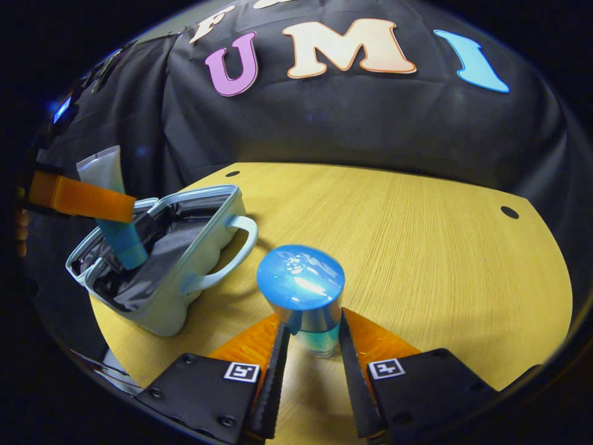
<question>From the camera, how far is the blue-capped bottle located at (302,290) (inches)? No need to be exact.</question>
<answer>~3 in.</answer>
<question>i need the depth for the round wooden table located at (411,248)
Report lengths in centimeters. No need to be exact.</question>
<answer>~26 cm.</answer>
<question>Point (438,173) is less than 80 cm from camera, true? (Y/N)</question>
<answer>Y.</answer>
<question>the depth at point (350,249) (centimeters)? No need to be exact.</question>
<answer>~28 cm.</answer>
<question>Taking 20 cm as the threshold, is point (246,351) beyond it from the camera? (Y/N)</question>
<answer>N.</answer>
